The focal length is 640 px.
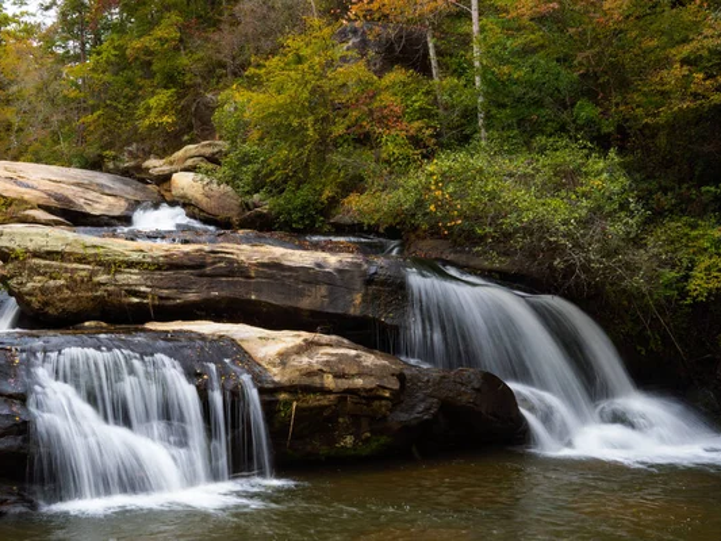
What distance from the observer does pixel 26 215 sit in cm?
1367

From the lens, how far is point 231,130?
18.3 meters

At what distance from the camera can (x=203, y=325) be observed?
28.0ft

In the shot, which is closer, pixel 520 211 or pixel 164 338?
pixel 164 338

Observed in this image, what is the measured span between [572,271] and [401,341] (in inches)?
171

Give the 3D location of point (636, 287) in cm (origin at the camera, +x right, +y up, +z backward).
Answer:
(495, -30, -1161)

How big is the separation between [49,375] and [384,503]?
12.2ft

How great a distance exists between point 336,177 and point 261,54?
9.06 m

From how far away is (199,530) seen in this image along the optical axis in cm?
534

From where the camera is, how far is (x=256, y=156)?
17223 mm

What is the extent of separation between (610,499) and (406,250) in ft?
26.0

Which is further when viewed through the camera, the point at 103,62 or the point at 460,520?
the point at 103,62

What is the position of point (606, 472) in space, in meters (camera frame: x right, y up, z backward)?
(2.96, -2.43, -7.76)

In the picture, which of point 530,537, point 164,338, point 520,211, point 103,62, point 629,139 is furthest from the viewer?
point 103,62

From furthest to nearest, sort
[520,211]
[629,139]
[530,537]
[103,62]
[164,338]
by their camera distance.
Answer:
1. [103,62]
2. [629,139]
3. [520,211]
4. [164,338]
5. [530,537]

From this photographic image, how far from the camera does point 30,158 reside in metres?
27.4

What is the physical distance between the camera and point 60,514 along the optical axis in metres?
5.73

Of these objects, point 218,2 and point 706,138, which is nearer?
point 706,138

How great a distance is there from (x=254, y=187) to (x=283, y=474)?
10772 mm

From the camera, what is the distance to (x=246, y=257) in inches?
376

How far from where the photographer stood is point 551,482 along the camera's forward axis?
7.22 metres

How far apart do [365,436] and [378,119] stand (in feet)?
31.7

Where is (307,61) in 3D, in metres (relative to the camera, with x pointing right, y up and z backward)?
(-1.32, 5.23, -15.99)
